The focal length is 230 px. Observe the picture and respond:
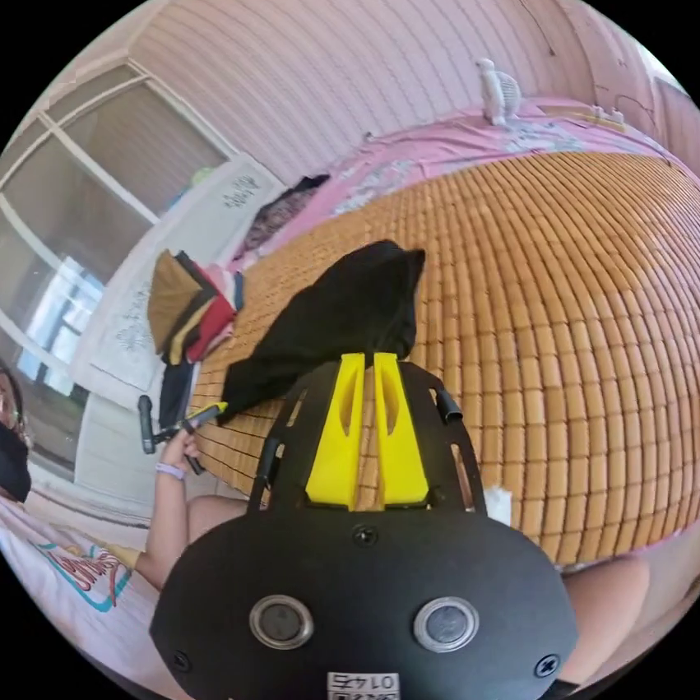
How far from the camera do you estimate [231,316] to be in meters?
0.790

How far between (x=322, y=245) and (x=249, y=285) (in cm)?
41.5

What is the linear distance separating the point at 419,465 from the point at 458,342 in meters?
0.285

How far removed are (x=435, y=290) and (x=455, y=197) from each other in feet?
1.078

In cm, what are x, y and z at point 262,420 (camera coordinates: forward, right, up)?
(46.0, -18.6, -14.9)

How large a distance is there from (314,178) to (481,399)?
1.716m

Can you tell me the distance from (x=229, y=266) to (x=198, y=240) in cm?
29.8

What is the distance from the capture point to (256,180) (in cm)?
159.8

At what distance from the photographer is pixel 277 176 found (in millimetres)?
1753

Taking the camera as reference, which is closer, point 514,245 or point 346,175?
point 514,245

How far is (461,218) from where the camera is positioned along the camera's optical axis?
1.408ft

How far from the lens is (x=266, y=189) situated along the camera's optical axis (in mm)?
1669

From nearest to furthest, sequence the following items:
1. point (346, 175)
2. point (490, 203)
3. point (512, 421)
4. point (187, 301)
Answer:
point (512, 421) → point (490, 203) → point (187, 301) → point (346, 175)

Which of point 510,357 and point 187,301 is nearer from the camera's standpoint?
point 510,357

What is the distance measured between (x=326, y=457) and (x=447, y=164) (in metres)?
0.918

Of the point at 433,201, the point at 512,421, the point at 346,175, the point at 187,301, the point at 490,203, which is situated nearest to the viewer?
the point at 512,421

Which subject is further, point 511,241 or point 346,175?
point 346,175

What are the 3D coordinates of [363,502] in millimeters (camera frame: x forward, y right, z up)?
(257, 16, -193)

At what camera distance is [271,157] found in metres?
1.588

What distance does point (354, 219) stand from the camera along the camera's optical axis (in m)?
0.706

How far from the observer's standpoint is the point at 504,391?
0.240 metres

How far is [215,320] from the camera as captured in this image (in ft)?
2.488

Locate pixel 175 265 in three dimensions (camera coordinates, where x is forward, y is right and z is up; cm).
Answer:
(66.6, -63.1, 30.2)
